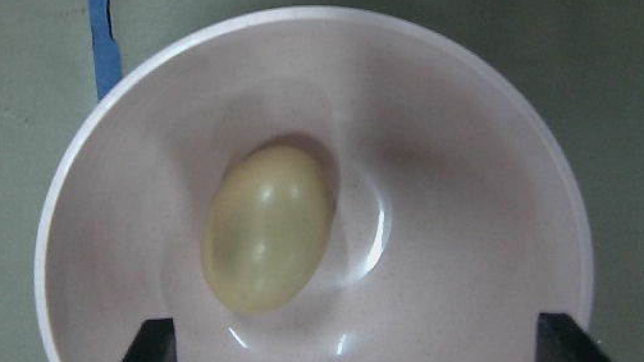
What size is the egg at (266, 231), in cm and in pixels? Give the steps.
Physical size ≈ 5.7 cm
Opposite edges: (243, 312), (291, 147)
Size in pixels = √((291 - 243)² + (312 - 147)²) = 172 px
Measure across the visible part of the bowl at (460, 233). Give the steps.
Physical size ≈ 14.3 cm
Opposite edges: (42, 215), (584, 215)
Size in pixels = 584 - 42 = 542 px
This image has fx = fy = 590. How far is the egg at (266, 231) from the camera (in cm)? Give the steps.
Depth = focal length · physical size / size in pixels = 590 · 5.7 / 172 = 19.6 cm
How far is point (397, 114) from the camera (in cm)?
20.4
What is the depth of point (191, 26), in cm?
22.1
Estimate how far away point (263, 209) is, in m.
0.20
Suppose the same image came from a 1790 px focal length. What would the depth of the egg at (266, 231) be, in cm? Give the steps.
Depth = focal length · physical size / size in pixels = 1790 · 5.7 / 172 = 59.3 cm
